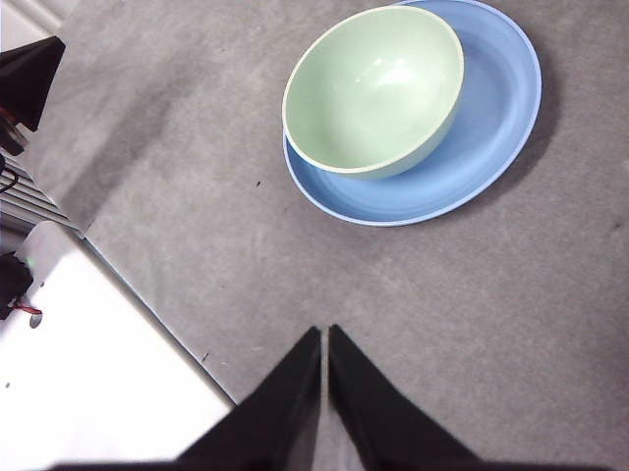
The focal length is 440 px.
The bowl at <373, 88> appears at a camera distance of 38 cm.
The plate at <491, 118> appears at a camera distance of 33 cm.
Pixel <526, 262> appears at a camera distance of 29 cm.
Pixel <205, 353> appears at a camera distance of 37 cm.
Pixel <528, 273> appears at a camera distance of 29 cm.
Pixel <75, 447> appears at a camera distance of 40 cm.
